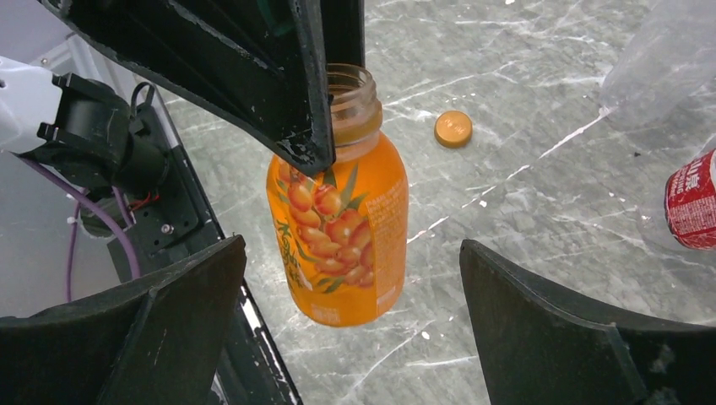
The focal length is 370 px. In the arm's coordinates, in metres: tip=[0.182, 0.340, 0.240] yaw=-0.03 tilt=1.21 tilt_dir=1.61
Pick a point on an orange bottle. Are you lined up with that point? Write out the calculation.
Orange bottle: pixel (339, 211)
Going straight down, the gripper lands at: (350, 246)
Gap right in the picture ~ 0.001 m
Gap up in the picture ~ 0.009 m
Picture right, in the arm's axes = (cos(yaw), sin(yaw)) = (cos(-0.03), sin(-0.03)) = (1.000, -0.030)
Picture up, in the arm's axes = (-sin(yaw), cos(yaw)) = (0.030, 1.000)
Move = gap right * picture right + gap up * picture up = 0.001 * (1.000, -0.030) + 0.009 * (0.030, 1.000) = (0.001, 0.009) m
Goal = tip + move = (0.182, 0.340) + (0.001, 0.009) = (0.183, 0.349) m
Length of the move = sqrt(0.001**2 + 0.009**2) = 0.009 m
Lined up (within 0.02 m)? 0.009 < 0.02, so yes
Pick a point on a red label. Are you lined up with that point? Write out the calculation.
Red label: pixel (690, 202)
Going straight down, the gripper lands at: (350, 246)
Gap right in the picture ~ 0.228 m
Gap up in the picture ~ 0.059 m
Picture right, in the arm's axes = (cos(yaw), sin(yaw)) = (cos(-0.03), sin(-0.03)) = (1.000, -0.030)
Picture up, in the arm's axes = (-sin(yaw), cos(yaw)) = (0.030, 1.000)
Move = gap right * picture right + gap up * picture up = 0.228 * (1.000, -0.030) + 0.059 * (0.030, 1.000) = (0.230, 0.052) m
Goal = tip + move = (0.182, 0.340) + (0.230, 0.052) = (0.412, 0.392) m
Length of the move = sqrt(0.230**2 + 0.052**2) = 0.236 m
Lined up (within 0.02 m)? 0.236 >= 0.02, so no
